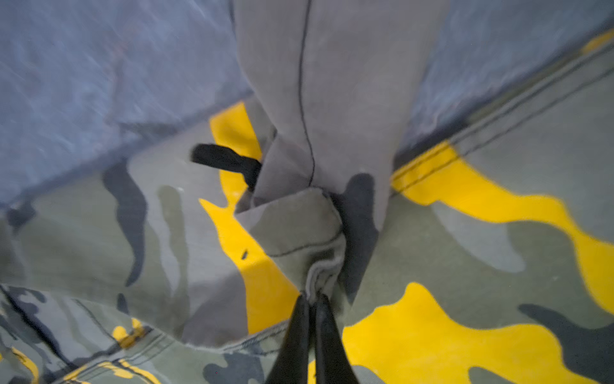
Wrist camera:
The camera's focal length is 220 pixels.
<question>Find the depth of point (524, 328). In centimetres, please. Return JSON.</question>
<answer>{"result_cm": 10.4}</answer>
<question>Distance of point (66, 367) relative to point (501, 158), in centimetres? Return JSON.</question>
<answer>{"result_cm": 37.6}</answer>
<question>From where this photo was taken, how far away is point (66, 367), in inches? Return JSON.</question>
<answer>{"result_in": 8.1}</answer>
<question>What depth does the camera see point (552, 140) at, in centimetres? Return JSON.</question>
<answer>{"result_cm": 8.1}</answer>
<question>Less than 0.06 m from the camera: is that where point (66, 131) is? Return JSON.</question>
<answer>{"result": false}</answer>
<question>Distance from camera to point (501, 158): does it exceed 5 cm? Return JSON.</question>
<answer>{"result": true}</answer>
